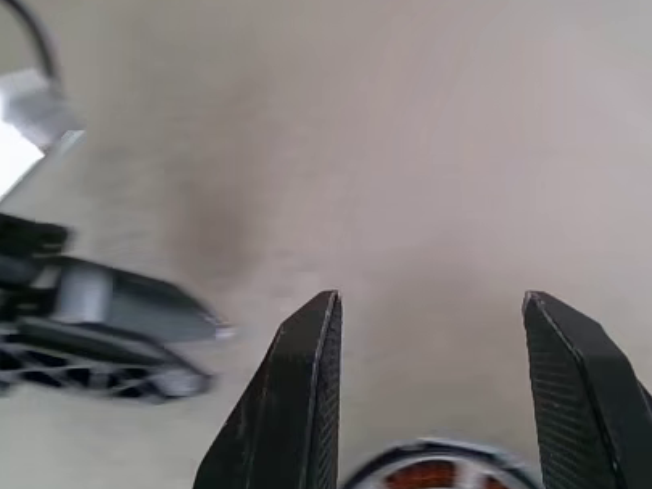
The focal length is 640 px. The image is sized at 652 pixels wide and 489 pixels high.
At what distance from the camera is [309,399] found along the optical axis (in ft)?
0.245

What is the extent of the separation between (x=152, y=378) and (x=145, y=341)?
15 millimetres

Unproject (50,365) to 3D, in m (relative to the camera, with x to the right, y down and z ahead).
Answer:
(-0.099, 0.044, 0.235)

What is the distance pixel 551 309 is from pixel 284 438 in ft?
0.149

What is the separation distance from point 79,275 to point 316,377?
182 mm

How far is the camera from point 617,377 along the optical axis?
0.075m

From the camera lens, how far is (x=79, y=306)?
0.758 feet

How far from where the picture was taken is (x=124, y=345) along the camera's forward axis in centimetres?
23.7

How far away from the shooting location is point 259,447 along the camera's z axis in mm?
69

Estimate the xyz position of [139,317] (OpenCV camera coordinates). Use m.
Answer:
(-0.070, 0.027, 0.243)

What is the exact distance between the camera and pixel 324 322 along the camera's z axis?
3.54 inches

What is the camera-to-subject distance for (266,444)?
69 mm

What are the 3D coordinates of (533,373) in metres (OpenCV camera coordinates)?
(0.032, 0.020, 0.097)

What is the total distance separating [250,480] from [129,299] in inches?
7.41

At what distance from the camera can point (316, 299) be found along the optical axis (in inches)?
3.84

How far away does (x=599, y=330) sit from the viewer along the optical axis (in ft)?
0.277
